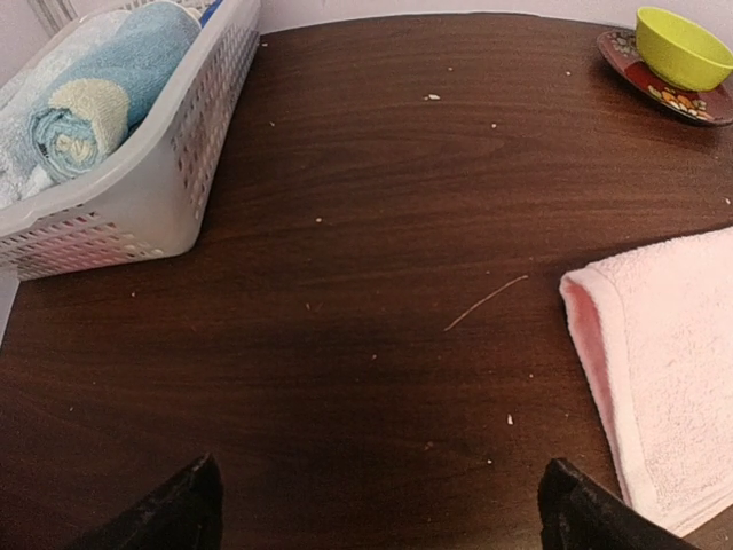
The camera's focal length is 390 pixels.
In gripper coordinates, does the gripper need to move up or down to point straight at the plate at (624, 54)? You'd move up.
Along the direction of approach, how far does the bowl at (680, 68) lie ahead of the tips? 23.3 centimeters ahead.
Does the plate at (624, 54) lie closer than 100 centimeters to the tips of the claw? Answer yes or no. yes
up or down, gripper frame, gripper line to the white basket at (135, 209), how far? You need 5.5 centimeters up.
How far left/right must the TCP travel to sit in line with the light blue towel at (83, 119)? That's 12.6 centimeters to the left.
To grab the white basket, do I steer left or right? Left, no doubt.
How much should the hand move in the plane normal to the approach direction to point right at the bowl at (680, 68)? Move 27.0 centimeters to the right and 16.9 centimeters up.
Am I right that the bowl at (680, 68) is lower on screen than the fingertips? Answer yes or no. No.
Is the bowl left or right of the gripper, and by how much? My estimate is 27.0 centimeters to the right.
